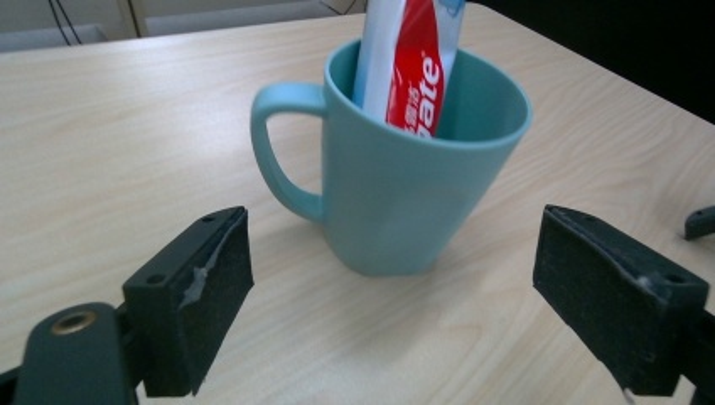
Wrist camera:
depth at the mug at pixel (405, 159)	131 millimeters.
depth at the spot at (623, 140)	355 millimeters.
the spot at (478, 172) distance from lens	139 millimeters.
